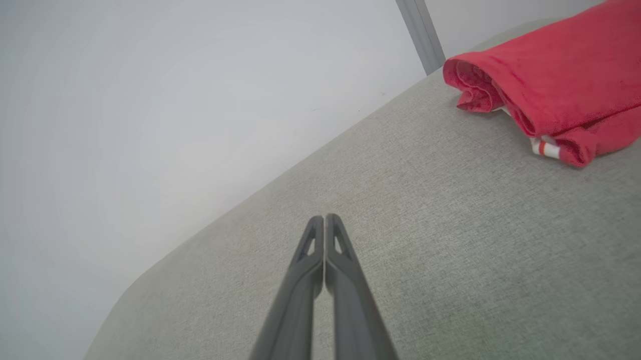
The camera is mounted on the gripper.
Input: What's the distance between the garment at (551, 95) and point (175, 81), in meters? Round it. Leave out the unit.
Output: 0.62
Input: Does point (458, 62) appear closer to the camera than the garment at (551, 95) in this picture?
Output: Nope.
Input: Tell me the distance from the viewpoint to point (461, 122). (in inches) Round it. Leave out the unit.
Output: 10
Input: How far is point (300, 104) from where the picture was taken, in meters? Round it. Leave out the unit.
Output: 0.58
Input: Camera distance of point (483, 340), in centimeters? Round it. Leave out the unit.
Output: 14
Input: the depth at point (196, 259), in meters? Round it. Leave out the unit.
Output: 0.42
